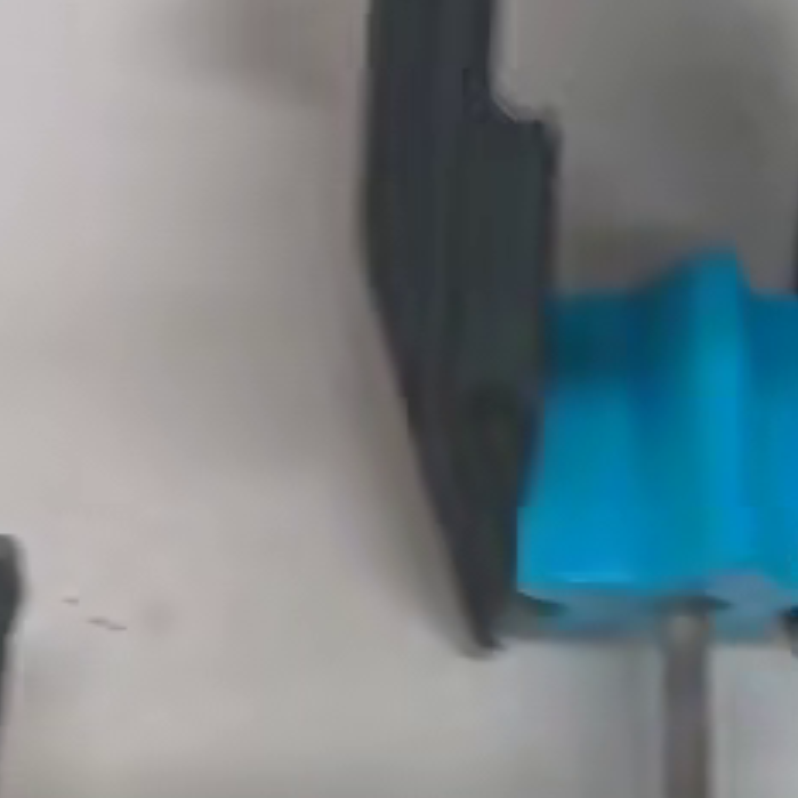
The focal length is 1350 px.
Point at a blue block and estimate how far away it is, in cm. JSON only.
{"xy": [696, 460], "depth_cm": 11.6}
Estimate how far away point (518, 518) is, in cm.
12.2
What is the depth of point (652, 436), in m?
0.121
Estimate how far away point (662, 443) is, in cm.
11.9
